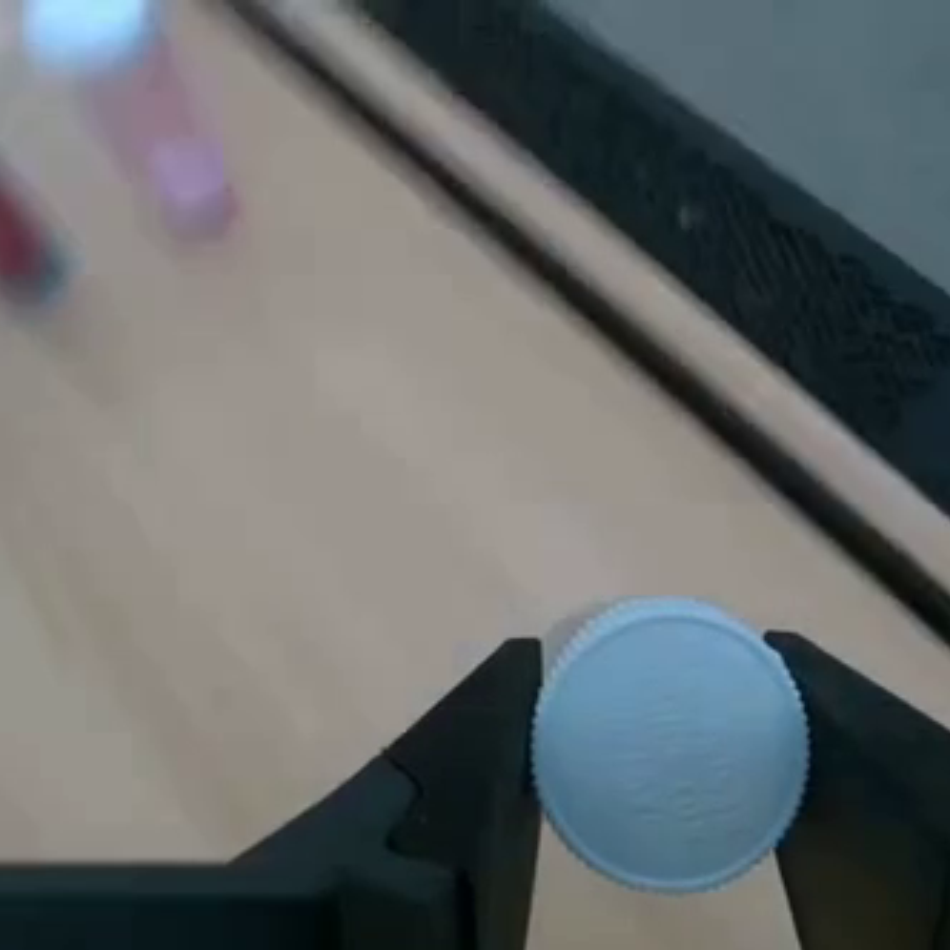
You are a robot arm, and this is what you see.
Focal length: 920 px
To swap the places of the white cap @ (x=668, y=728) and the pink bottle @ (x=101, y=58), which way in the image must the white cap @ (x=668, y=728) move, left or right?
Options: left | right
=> left
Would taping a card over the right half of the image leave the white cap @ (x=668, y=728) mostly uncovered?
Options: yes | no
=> no
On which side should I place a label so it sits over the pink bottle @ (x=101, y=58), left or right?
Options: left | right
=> left
